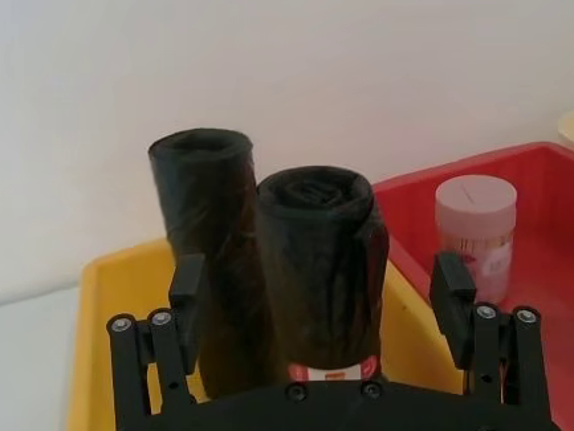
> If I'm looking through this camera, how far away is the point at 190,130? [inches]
10 inches
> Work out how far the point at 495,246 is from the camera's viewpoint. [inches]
13 inches
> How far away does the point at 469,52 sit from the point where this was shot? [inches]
18 inches
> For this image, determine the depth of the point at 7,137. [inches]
15 inches
